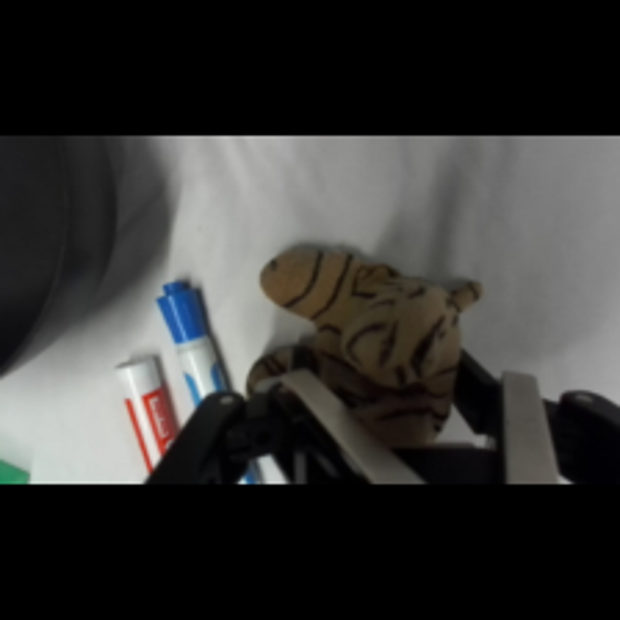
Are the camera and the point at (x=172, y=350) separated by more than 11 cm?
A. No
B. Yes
B. Yes
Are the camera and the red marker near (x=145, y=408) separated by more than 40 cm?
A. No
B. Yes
A. No
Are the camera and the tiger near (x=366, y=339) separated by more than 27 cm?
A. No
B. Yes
A. No
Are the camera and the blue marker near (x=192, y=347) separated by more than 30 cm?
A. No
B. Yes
A. No
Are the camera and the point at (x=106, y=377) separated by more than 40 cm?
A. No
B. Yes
A. No
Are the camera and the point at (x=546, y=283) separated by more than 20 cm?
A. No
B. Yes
A. No
